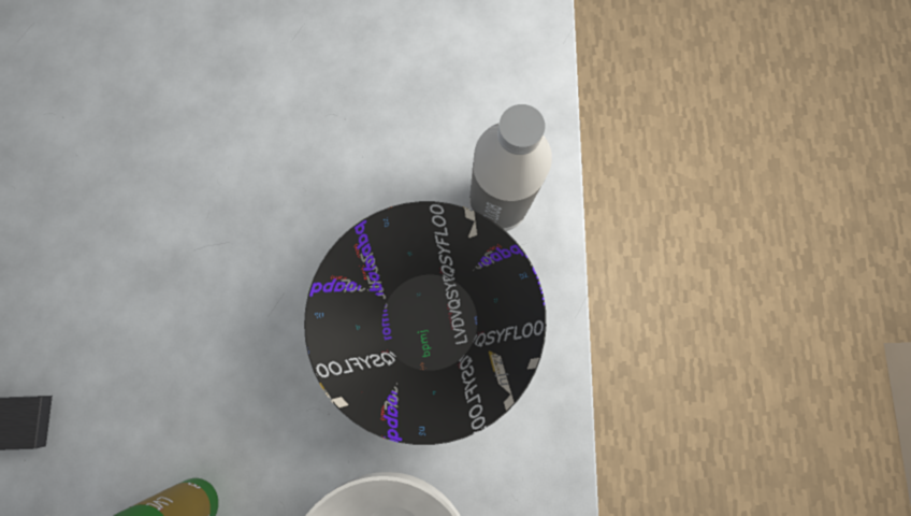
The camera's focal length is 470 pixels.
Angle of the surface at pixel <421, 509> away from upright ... 50 degrees
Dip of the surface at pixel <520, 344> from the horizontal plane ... 51 degrees
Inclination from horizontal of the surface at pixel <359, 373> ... 51 degrees
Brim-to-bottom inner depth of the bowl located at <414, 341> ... 6.4 centimetres
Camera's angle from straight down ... 11 degrees
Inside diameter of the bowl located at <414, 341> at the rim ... 19.3 centimetres
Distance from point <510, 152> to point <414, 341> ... 20.8 centimetres
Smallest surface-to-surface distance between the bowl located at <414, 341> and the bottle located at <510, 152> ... 0.8 centimetres
